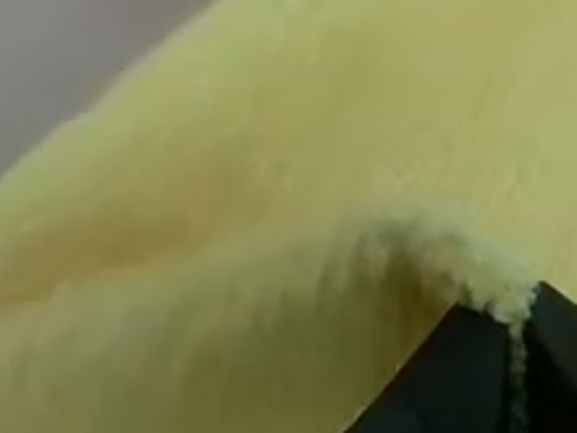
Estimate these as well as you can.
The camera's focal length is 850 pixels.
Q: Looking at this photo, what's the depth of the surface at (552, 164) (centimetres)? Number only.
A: 17.3
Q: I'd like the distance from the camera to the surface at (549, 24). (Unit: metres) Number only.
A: 0.174
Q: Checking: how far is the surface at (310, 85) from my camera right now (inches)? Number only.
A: 5.9
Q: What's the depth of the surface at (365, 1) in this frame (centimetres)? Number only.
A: 15.4
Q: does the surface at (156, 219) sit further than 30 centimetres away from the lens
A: nope
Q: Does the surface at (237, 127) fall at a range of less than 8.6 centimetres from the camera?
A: nope
